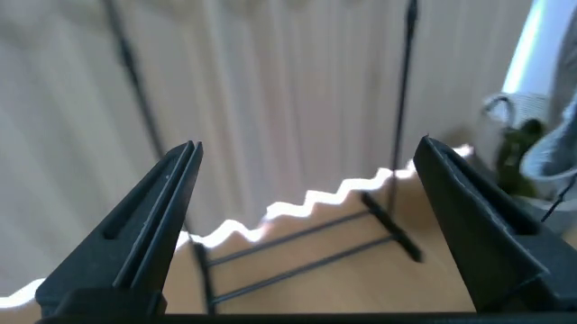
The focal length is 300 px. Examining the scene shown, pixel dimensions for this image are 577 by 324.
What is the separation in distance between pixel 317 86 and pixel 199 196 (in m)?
0.605

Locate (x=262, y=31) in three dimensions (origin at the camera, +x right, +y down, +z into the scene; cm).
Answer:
(-7.1, -41.1, 91.9)

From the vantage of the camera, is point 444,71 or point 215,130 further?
point 444,71

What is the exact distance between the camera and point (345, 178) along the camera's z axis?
1.376 metres

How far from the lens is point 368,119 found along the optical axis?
4.104 ft

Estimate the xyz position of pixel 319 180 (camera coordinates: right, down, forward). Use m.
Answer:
(0.153, 0.083, 1.323)

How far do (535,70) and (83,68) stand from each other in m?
1.834

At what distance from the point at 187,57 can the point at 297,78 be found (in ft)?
1.230

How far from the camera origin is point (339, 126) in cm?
120.3

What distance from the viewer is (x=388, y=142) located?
1.352 metres

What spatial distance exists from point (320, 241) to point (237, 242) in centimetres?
34.0

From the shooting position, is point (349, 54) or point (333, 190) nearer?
point (349, 54)

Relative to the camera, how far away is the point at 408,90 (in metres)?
1.236

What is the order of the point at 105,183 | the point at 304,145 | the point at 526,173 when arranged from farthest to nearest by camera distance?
the point at 304,145 > the point at 105,183 > the point at 526,173

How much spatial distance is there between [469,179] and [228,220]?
1.160 metres

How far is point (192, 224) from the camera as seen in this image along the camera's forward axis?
3.832 ft

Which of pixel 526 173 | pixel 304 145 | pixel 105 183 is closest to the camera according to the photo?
pixel 526 173

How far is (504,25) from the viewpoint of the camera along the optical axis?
127.6 cm

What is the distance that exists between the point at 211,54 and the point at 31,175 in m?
0.642

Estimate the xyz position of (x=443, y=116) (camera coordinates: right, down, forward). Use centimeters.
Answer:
(75.3, -21.7, 139.5)

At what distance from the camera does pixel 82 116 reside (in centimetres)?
84.6

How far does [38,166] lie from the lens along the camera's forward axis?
85.4 centimetres
